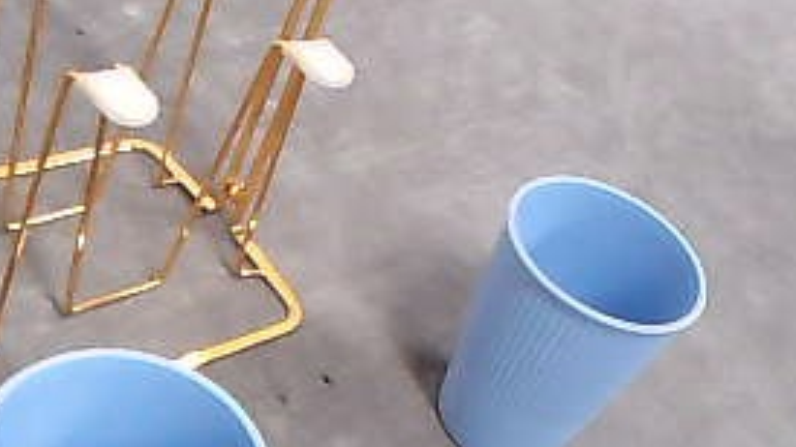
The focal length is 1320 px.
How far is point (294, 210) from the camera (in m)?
0.62
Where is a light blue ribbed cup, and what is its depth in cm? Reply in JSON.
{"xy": [556, 346], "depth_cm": 48.9}
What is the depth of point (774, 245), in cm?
74.0
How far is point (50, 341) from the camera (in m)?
0.52
